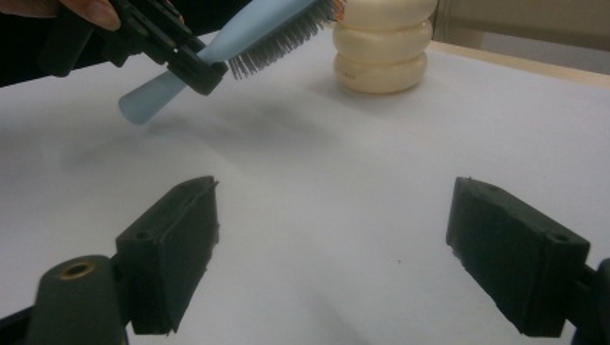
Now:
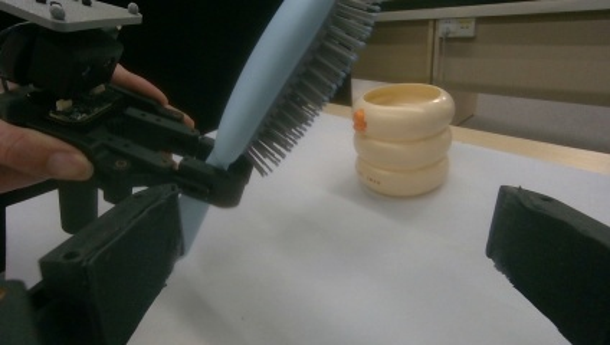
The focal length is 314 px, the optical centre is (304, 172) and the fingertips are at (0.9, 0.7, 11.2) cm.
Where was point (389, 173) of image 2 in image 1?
[364, 67]
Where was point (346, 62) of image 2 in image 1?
out of view
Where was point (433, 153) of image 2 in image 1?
[410, 47]
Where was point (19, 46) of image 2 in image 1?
out of view
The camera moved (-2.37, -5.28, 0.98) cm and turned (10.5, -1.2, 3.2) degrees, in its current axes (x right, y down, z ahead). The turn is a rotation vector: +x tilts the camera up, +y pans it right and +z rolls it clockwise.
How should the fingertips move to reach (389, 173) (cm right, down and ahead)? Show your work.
Same point in image 1: (364, 67)
Lens distortion: small
Without the rotation = (364, 67) rotated by (-10.5, 1.2, -3.2) degrees = (364, 124)
Shift in y = 124 - 173 = -49 px
Pixels from centre = 124 - 172 = -48 px
Depth = (focal length · move down - pixels from centre · move ahead) / shift = (314 · (-5.28) - (-48) · 0.98) / (-49) = (-1657.92 - (-47.04)) / (-49) = -1610.88 / (-49) = 32.9 cm
Right of the camera = (x - centre x) · depth / focal length = (389 - 304) · 32.9 / 314 = 8.9 cm
Down from the camera = (y - centre y) · depth / focal length = (173 - 172) · 32.9 / 314 = 0.1 cm
Offset = (right, down, depth) - fingertips = (8.9, 0.1, 32.9) - (0.9, 0.7, 11.2) = (8.0, -0.6, 21.7) cm
Between the fingers? no
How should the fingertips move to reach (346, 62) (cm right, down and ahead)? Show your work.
Same point in image 1: out of view, so can't triangulate
Estimated depth ≈ 16.4 cm
Right of the camera = (x - centre x) · depth / focal length = (346 - 304) · 16.4 / 314 = 2.2 cm
Down from the camera = (y - centre y) · depth / focal length = (62 - 172) · 16.4 / 314 = -5.7 cm
Offset = (right, down, depth) - fingertips = (2.2, -5.7, 16.4) - (0.9, 0.7, 11.2) = (1.3, -6.4, 5.2) cm
Between the fingers? no
